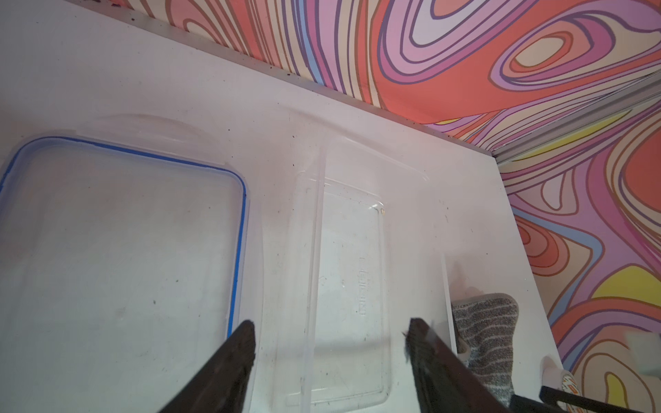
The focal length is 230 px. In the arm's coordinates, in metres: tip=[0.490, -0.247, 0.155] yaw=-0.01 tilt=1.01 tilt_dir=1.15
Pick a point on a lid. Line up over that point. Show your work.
Lid: pixel (122, 224)
Going straight down, the gripper lands at: (247, 322)
Error right in the image: about -0.103 m
Error up in the image: about 0.065 m
Image right, in the arm's axes = (cos(yaw), sin(yaw)) = (cos(-0.01), sin(-0.01)) = (1.000, -0.010)
Image up, in the arm's axes = (-sin(yaw), cos(yaw)) = (0.010, 1.000)
Move = error right * image right + error up * image up = -0.103 * (1.000, -0.010) + 0.065 * (0.010, 1.000) = (-0.102, 0.066) m
Target = tip + move = (0.490, -0.247) + (-0.102, 0.066) = (0.388, -0.181) m
Distance to move = sqrt((-0.102)^2 + 0.066^2) = 0.121 m
Lined up before moving (within 0.02 m)? 0.121 >= 0.02, so no
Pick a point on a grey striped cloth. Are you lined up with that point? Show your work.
Grey striped cloth: pixel (485, 316)
Going straight down, the gripper lands at: (247, 322)
Error right in the image: about 0.313 m
Error up in the image: about 0.002 m
Image right, in the arm's axes = (cos(yaw), sin(yaw)) = (cos(-0.01), sin(-0.01)) = (1.000, -0.010)
Image up, in the arm's axes = (-sin(yaw), cos(yaw)) = (0.010, 1.000)
Move = error right * image right + error up * image up = 0.313 * (1.000, -0.010) + 0.002 * (0.010, 1.000) = (0.313, -0.001) m
Target = tip + move = (0.490, -0.247) + (0.313, -0.001) = (0.803, -0.248) m
Distance to move = sqrt(0.313^2 + (-0.001)^2) = 0.313 m
Lined up (within 0.02 m)? 0.313 >= 0.02, so no
